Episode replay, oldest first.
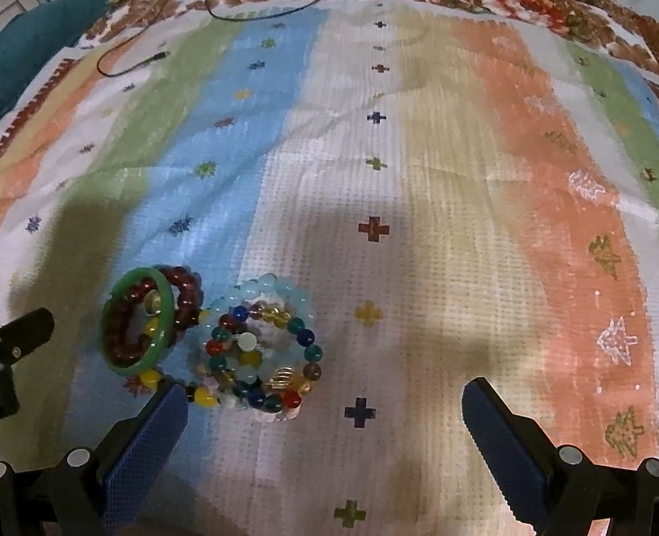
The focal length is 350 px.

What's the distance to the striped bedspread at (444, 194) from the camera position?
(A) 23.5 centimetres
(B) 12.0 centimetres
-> (A)
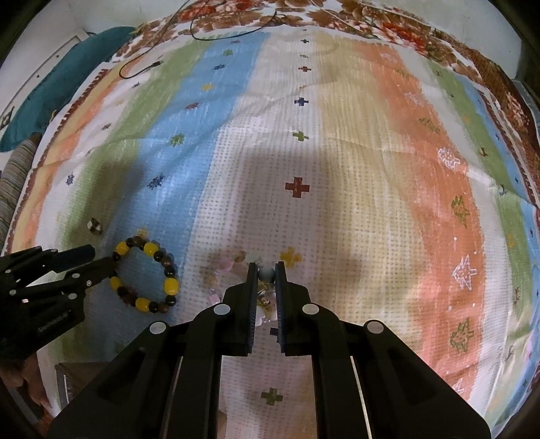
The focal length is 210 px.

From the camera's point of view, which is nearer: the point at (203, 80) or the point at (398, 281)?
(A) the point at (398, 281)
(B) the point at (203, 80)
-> (A)
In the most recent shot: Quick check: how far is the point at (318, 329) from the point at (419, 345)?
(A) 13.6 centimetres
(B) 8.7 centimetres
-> (A)
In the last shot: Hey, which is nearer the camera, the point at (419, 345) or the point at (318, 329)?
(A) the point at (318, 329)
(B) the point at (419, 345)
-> (A)
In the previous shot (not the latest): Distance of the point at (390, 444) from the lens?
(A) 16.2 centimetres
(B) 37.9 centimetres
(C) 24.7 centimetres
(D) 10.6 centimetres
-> (A)
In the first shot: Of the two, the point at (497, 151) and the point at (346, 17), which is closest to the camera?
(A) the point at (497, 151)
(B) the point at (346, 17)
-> (A)
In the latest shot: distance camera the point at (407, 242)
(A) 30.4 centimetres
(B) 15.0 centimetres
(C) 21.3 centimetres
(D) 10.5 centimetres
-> (B)
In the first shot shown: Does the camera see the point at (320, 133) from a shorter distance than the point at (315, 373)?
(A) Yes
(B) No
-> (B)
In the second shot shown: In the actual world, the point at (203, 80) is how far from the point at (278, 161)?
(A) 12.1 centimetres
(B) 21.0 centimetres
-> (B)
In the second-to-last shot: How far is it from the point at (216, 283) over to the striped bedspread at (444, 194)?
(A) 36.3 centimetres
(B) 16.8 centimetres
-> (B)
